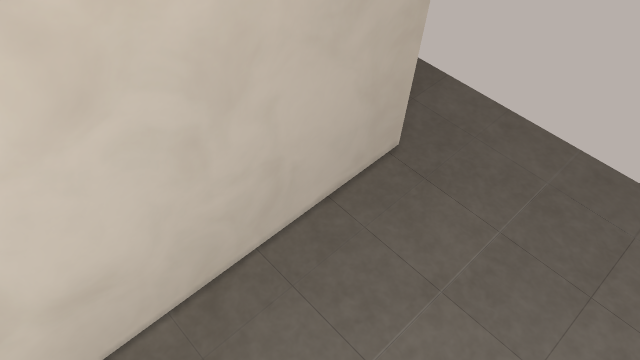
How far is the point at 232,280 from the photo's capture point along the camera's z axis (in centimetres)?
218.5

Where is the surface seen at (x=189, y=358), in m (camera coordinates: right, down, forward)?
(-0.552, 0.756, 1.945)

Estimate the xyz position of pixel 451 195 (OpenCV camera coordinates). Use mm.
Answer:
(731, 86, 2555)

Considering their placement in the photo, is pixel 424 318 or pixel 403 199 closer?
pixel 424 318

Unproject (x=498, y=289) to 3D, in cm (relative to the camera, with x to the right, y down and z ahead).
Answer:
(85.1, 52.2, 219.0)

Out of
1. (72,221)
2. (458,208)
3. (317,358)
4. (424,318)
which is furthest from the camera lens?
(458,208)

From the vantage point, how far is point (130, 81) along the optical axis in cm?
125.5

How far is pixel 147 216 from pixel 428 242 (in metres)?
1.389

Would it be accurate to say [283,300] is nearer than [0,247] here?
No

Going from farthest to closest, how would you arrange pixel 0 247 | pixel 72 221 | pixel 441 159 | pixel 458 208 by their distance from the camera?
pixel 441 159 > pixel 458 208 > pixel 72 221 > pixel 0 247

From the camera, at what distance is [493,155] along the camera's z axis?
276.4 centimetres

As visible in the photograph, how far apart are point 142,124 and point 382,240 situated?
138.4 cm

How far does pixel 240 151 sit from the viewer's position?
176.8cm

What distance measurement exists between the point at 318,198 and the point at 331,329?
712 mm

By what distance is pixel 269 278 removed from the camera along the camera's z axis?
219.7cm

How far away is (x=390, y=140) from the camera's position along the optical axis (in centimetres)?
268.9

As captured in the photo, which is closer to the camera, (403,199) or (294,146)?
(294,146)

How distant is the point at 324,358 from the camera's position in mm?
1959

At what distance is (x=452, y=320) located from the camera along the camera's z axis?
82.03 inches

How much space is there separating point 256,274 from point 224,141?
804mm

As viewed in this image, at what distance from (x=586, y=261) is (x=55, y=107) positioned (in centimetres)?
238.0

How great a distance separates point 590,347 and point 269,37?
1.883 metres

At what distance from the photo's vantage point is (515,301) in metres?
2.152
